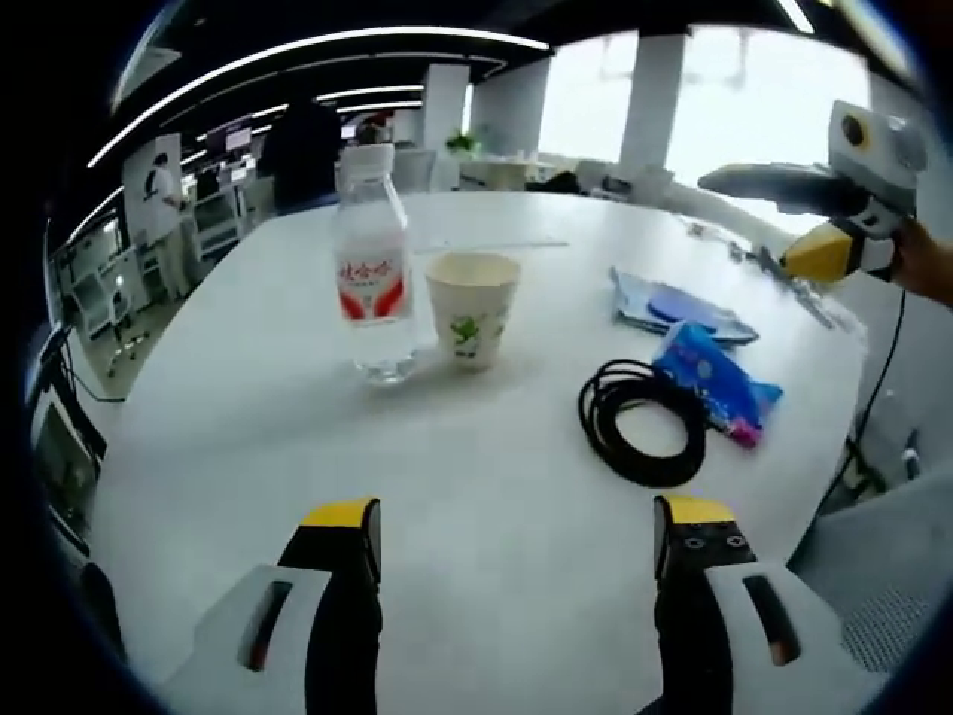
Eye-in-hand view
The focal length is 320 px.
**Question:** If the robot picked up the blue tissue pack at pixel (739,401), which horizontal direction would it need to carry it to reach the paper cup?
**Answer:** Left.

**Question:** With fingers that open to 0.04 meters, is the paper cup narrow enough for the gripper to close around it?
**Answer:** No.

